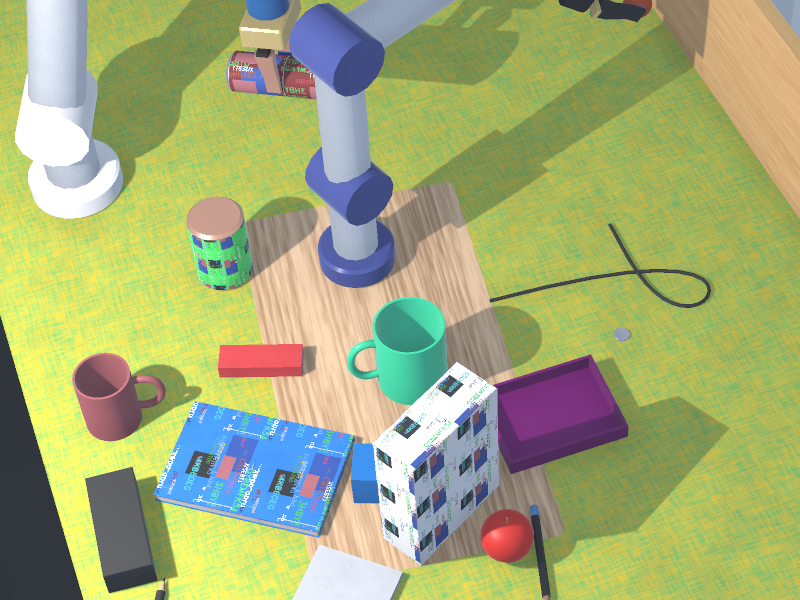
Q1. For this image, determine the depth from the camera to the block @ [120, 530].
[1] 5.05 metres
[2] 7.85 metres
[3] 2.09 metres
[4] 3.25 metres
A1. 3

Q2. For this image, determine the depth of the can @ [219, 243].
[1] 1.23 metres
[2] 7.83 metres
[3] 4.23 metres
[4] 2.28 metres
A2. 4

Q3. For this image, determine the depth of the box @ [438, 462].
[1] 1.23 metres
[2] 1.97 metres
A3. 2

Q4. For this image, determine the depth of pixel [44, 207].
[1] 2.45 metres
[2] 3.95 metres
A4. 1

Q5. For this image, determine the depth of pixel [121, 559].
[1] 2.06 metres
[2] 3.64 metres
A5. 1

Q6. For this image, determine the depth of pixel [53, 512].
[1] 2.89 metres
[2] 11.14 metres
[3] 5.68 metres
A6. 1

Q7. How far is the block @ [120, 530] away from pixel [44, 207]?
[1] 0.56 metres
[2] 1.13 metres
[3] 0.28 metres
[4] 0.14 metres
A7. 1

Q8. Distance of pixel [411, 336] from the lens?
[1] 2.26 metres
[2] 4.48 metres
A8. 1

